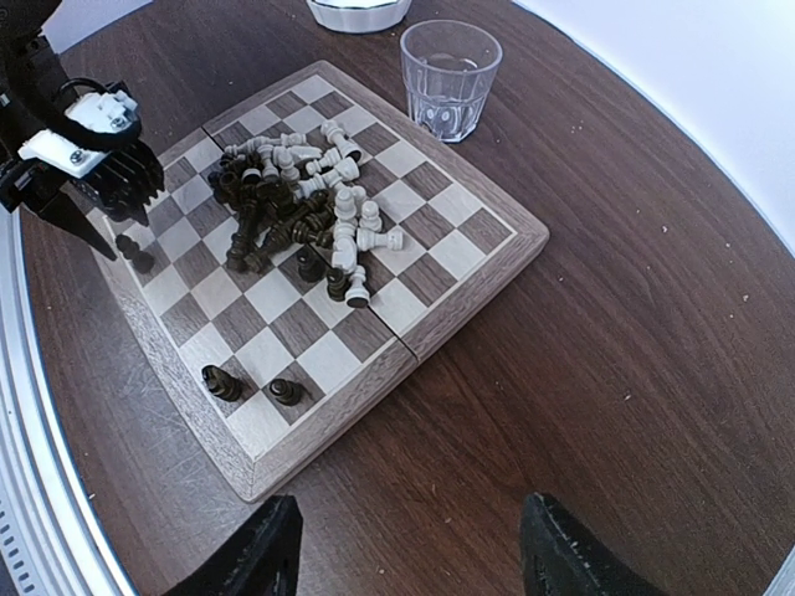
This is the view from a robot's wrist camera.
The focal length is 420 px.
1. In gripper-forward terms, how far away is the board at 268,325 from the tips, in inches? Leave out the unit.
6.9
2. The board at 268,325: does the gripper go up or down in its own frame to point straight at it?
down
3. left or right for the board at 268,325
left
